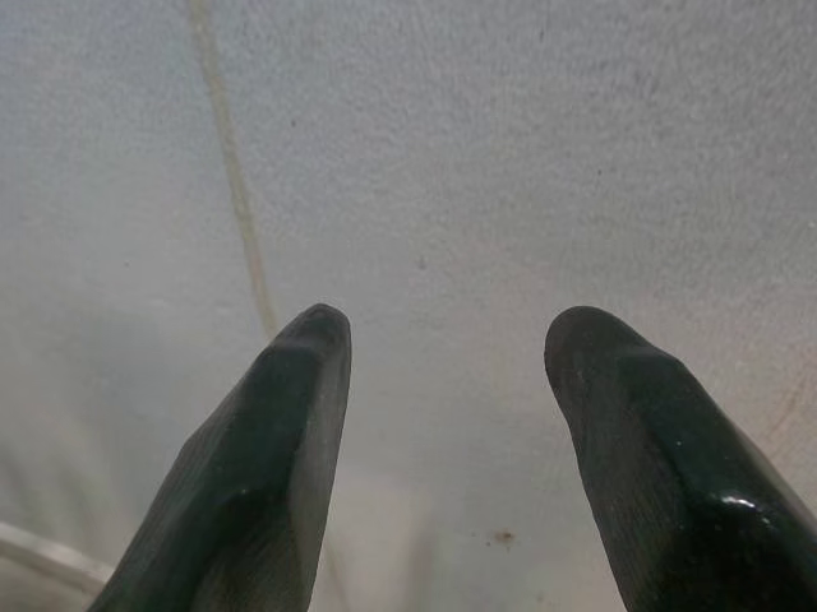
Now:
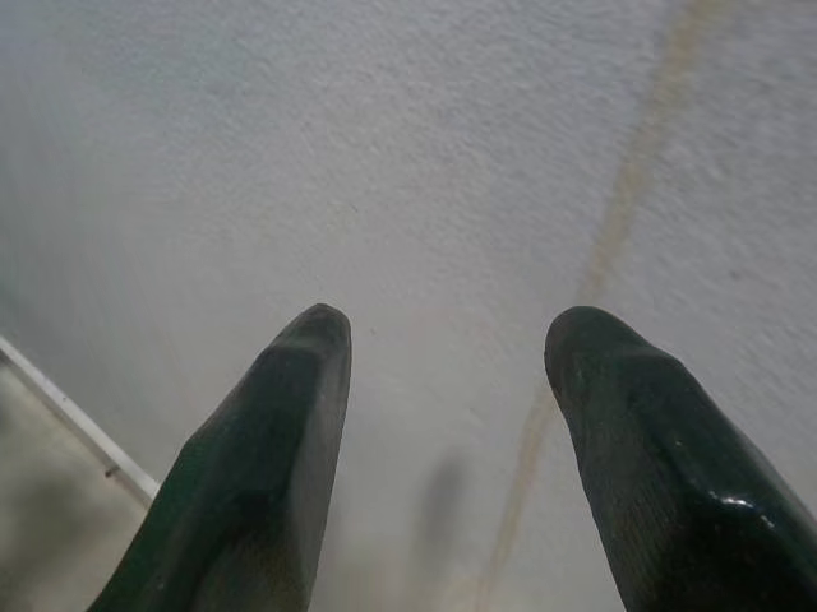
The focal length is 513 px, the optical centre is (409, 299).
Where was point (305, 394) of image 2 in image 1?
on the gripper
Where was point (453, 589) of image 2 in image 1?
hidden
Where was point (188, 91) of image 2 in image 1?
out of view
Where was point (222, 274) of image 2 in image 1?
out of view
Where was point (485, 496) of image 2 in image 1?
hidden
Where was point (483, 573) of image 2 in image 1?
hidden
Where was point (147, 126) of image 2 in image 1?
out of view
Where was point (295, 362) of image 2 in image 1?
on the gripper
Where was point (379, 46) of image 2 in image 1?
out of view
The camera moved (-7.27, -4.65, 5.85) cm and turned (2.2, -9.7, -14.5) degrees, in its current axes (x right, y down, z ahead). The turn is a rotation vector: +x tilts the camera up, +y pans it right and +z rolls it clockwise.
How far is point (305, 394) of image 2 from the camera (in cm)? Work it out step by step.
Same point in image 1: it moves with the camera, so can't triangulate
Estimated depth ≈ 6.7 cm
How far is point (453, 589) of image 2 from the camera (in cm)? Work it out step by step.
Same point in image 1: hidden, so can't triangulate
Estimated depth ≈ 25.1 cm
